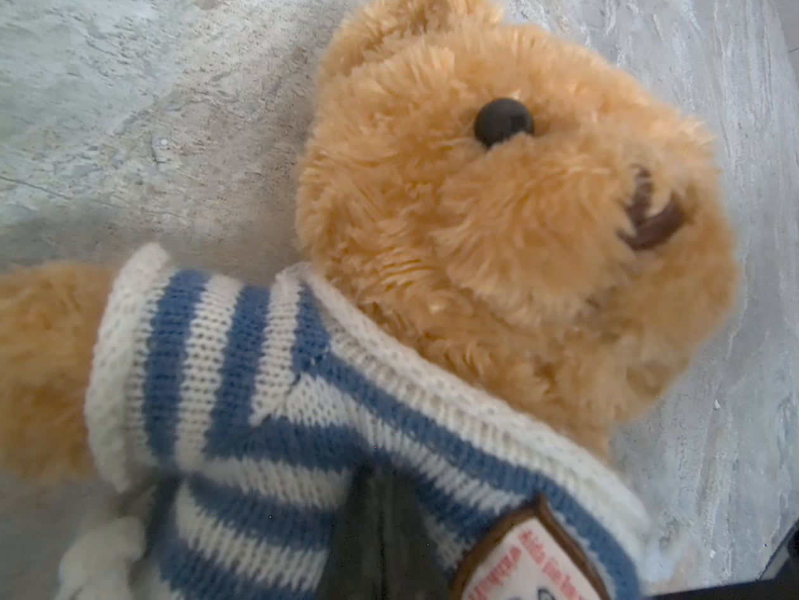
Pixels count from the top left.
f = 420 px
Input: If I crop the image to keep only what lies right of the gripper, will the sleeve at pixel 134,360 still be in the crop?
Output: No.
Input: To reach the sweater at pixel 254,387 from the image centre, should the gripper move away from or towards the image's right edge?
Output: Away from.
